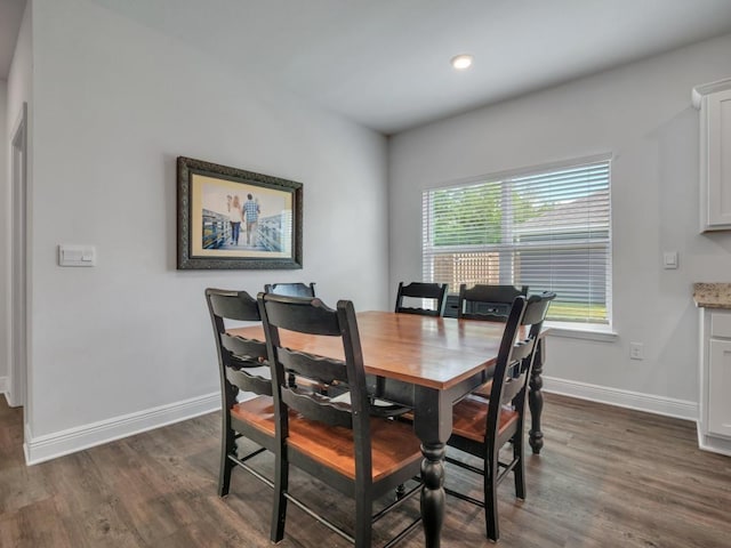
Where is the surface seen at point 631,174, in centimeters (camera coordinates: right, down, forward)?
(199, -75, 288)

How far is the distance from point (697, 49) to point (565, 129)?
89 centimetres

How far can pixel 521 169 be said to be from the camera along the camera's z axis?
3432mm

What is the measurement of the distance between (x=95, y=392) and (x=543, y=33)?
359 cm

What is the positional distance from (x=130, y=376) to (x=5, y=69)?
2.60 metres

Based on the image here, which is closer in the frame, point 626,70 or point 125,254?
point 125,254

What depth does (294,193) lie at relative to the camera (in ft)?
11.1

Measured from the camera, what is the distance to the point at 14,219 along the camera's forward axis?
108 inches

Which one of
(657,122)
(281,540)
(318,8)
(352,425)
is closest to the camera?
(352,425)

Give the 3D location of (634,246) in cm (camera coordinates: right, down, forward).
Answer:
(202, -21, 288)

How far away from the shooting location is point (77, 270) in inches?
87.5

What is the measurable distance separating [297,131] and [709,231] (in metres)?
3.17

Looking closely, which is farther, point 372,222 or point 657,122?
point 372,222

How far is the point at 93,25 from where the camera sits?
2.27 m

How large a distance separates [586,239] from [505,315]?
131 centimetres

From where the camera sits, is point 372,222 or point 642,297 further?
point 372,222

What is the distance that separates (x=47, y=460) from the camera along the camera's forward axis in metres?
2.09

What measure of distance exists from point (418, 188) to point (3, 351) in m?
3.98

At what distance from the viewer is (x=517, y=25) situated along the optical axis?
241 cm

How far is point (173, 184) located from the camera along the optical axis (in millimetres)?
2629

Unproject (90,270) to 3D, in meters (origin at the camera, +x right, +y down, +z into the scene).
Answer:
(-1.63, -0.02, 2.27)

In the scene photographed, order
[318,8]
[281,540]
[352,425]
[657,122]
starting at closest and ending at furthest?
[352,425] → [281,540] → [318,8] → [657,122]

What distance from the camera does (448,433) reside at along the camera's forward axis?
1.23 m
